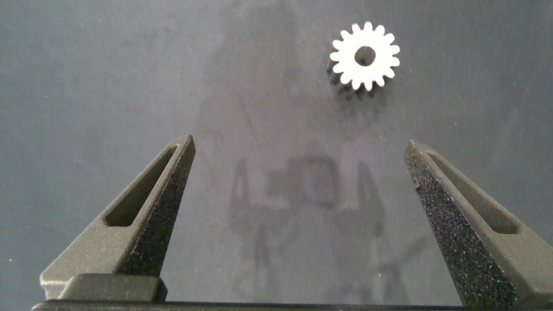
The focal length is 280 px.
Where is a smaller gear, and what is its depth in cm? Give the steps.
Position in the image: (364, 60)
Endpoints: (352, 31), (373, 84)
Span in the image = sqrt((373 - 352)^2 + (84 - 31)^2) = 57 px
Actual span ≈ 4.2 cm
Depth = focal length * actual span / span in the image = 280 * 4.2 / 57 = 20.6 cm
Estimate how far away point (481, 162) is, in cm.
22.9
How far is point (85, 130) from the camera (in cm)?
25.6
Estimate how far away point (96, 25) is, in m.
0.255
